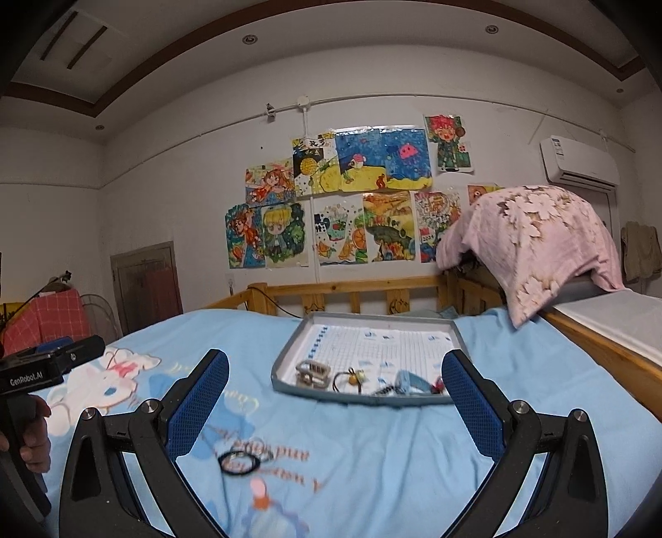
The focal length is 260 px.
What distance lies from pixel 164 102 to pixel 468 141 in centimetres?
229.6

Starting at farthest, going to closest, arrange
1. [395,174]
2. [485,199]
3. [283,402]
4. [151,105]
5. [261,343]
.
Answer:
[151,105] → [395,174] → [485,199] → [261,343] → [283,402]

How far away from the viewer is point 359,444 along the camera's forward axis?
0.936ft

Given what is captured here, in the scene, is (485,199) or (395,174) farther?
(395,174)

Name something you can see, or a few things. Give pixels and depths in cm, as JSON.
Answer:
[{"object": "tray", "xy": [285, 358], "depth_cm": 48.2}]

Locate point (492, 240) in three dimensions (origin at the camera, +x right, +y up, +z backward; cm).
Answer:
(45.6, 11.3, -62.2)

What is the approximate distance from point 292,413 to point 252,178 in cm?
135.6

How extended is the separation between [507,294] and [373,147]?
3.471 ft

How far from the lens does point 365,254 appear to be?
1.337 metres

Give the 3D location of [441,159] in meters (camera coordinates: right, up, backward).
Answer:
(0.593, 0.659, -1.194)

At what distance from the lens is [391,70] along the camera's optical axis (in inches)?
44.85

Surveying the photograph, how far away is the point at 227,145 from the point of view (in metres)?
1.365

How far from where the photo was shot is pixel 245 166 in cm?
136.7

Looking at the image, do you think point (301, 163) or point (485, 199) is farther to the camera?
point (301, 163)

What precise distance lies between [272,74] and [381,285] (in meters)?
1.534

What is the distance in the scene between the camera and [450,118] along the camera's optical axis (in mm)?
1142

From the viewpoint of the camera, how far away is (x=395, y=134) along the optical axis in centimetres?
121.2

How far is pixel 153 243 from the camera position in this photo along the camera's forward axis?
5.110 feet
